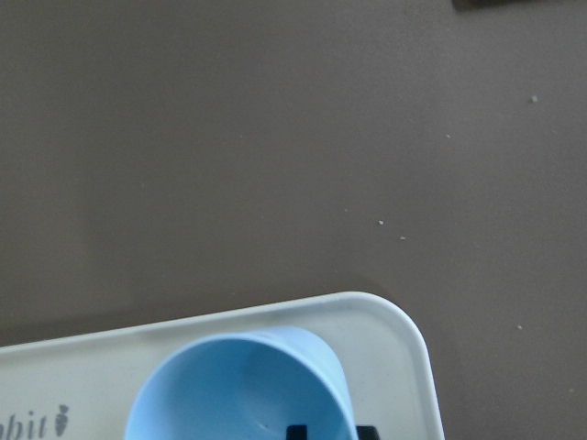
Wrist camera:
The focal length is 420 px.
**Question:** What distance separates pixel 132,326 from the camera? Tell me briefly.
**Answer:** Approximately 22.7cm.

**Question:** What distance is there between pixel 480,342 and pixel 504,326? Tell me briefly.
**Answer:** 1.4cm

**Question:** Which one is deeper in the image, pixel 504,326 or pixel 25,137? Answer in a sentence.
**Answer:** Pixel 25,137 is deeper.

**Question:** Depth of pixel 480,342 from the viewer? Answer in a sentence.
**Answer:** It's roughly 20.7cm from the lens.

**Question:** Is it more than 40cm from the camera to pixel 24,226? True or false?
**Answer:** false

